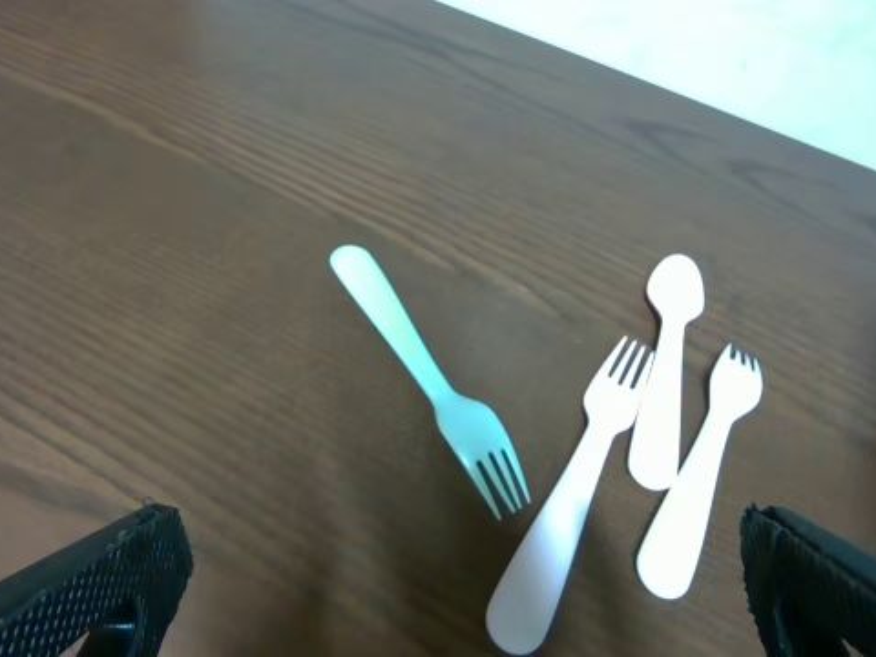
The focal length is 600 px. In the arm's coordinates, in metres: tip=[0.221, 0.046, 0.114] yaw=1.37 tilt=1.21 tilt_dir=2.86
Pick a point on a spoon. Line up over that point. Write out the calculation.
Spoon: pixel (670, 291)
Going straight down, the gripper lands: below the picture
Offset right in the picture: about 0.150 m
Offset up in the picture: about 0.208 m
Picture right, in the arm's axes = (cos(yaw), sin(yaw)) = (cos(1.37), sin(1.37)) = (0.199, 0.980)
Picture up, in the arm's axes = (-sin(yaw), cos(yaw)) = (-0.980, 0.199)
Move = offset right * picture right + offset up * picture up = 0.150 * (0.199, 0.980) + 0.208 * (-0.980, 0.199) = (-0.174, 0.188) m
Target = tip + move = (0.221, 0.046) + (-0.174, 0.188) = (0.047, 0.234) m
Length of the move = sqrt((-0.174)^2 + 0.188^2) = 0.256 m
Lined up before moving (within 0.02 m)? 0.256 >= 0.02, so no
